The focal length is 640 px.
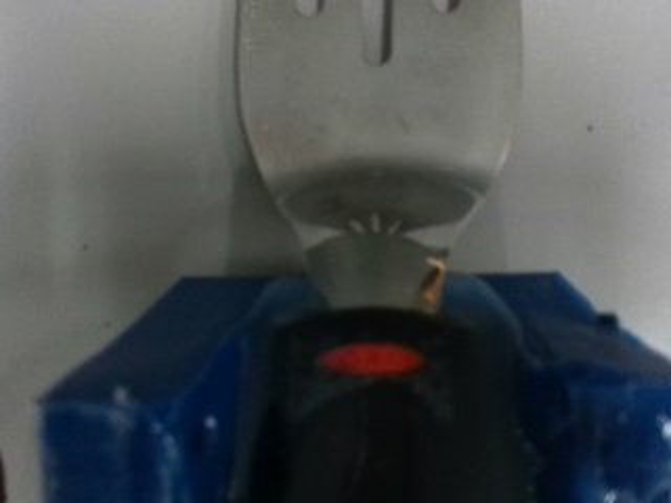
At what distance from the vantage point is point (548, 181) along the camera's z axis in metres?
0.10

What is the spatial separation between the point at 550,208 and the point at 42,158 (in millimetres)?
78

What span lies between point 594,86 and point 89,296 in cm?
8.3

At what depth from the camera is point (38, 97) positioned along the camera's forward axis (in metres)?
0.10

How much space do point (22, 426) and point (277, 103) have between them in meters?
0.06

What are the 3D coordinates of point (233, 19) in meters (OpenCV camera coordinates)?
(-0.018, -0.036, 0.101)

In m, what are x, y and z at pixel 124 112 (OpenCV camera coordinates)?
(-0.035, -0.022, 0.101)

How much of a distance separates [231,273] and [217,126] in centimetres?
2.3

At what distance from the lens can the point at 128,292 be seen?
9.7cm

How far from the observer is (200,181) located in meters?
0.10

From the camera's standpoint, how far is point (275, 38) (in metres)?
0.10

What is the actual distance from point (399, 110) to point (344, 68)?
0.034ft

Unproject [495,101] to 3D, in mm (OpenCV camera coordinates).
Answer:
(22, -22, 94)

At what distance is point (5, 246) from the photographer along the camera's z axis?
99mm

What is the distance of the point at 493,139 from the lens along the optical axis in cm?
9.3

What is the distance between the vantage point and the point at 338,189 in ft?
0.29

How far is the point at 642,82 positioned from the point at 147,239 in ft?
0.26

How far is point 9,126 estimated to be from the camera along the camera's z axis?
0.333 feet
